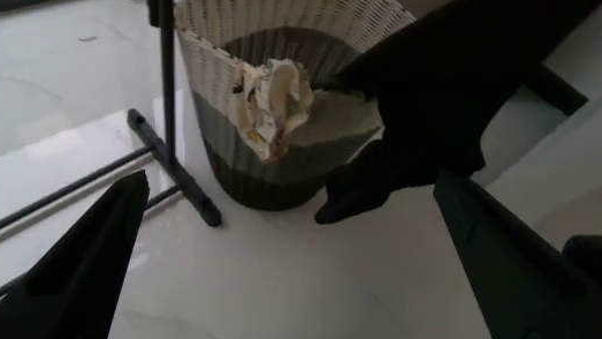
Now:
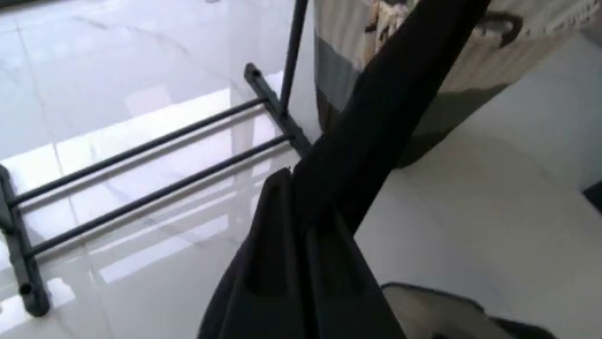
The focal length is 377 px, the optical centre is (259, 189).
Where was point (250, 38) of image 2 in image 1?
[132, 79]
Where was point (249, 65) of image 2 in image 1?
[131, 111]
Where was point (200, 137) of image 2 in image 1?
[81, 197]
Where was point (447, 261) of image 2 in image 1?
[348, 296]
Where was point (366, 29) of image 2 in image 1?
[234, 89]
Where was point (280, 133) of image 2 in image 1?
[172, 183]
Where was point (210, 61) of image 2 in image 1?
[87, 108]
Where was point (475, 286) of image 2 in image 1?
[376, 318]
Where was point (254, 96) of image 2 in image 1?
[141, 144]
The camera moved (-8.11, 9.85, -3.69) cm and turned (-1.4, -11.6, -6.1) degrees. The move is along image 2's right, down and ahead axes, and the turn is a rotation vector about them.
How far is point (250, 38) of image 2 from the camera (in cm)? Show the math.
Match in image 1: (132, 79)
Lens distortion: small
With the camera's turn undone = (132, 79) rotated by (1.4, 11.6, 6.1) degrees = (224, 65)
Disparity in y = 65 - 38 = 27 px
Pixels from centre = 65 - 189 = -124 px
Depth = (focal length * move down - pixels from centre * move ahead) / disparity = (377 * 9.85 - (-124) * (-3.69)) / 27 = (3713.45 - 457.56) / 27 = 3255.89 / 27 = 120.6 cm
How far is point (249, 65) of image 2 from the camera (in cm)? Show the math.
Match in image 1: (131, 111)
Lens distortion: small
With the camera's turn undone = (131, 111) rotated by (1.4, 11.6, 6.1) degrees = (220, 96)
Disparity in y = 96 - 65 = 31 px
Pixels from centre = 96 - 189 = -93 px
Depth = (focal length * move down - pixels from centre * move ahead) / disparity = (377 * 9.85 - (-93) * (-3.69)) / 31 = (3713.45 - 343.17) / 31 = 3370.28 / 31 = 108.7 cm
